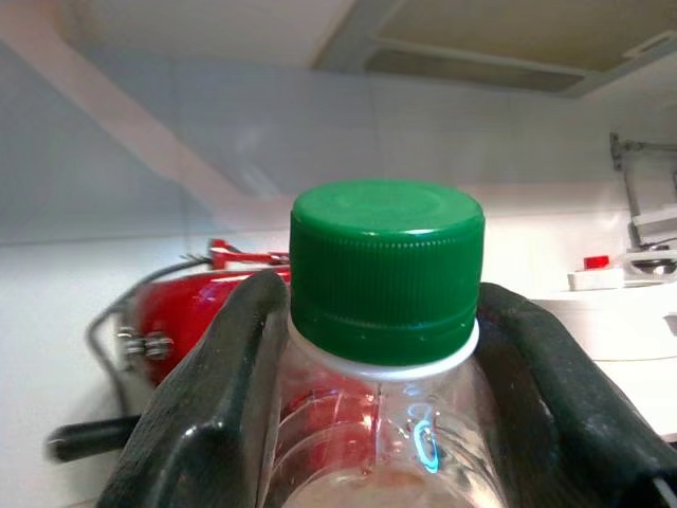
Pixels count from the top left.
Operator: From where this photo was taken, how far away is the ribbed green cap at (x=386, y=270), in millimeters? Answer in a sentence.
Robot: The camera is 59 mm from the ribbed green cap at (x=386, y=270).
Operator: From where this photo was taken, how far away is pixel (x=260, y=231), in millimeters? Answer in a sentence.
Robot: The camera is 566 mm from pixel (x=260, y=231).
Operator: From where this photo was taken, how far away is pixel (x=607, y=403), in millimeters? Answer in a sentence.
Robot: The camera is 57 mm from pixel (x=607, y=403).
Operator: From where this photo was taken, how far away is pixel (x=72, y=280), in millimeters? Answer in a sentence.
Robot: The camera is 453 mm from pixel (x=72, y=280).
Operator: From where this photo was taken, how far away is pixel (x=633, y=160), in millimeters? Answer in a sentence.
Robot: The camera is 934 mm from pixel (x=633, y=160).
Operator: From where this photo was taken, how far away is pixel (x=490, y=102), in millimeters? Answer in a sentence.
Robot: The camera is 821 mm from pixel (x=490, y=102).
